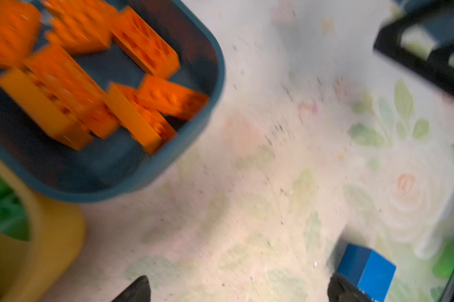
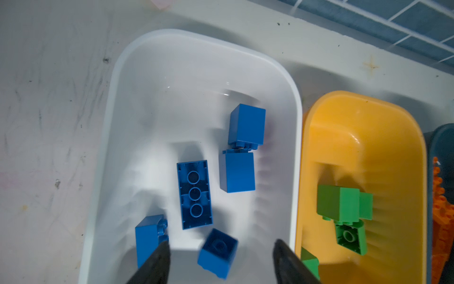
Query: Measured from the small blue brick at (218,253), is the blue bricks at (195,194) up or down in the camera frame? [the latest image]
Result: Up.
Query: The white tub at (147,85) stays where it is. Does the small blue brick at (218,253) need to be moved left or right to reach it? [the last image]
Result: Left.
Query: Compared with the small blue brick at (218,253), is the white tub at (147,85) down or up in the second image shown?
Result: Up.
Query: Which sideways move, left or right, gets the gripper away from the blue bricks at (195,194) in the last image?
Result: Right.
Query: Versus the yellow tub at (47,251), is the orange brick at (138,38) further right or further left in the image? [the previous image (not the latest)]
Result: Right.
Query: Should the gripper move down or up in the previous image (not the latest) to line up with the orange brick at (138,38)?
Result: Up.
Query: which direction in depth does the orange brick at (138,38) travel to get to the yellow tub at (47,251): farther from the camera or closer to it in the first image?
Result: Closer.
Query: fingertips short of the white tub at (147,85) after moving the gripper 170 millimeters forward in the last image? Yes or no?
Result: No.
